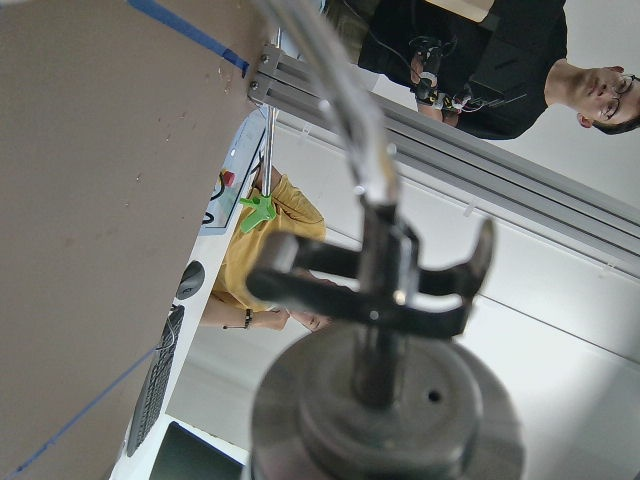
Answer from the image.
the surface at column 22, row 255 camera range ... 28.4 cm
the surface at column 34, row 196 or the surface at column 53, row 322 nearer camera ... the surface at column 34, row 196
depth reading for the surface at column 499, row 89 ... 117.3 cm
the surface at column 200, row 164 distance from the surface at column 22, row 255 ... 26.2 cm
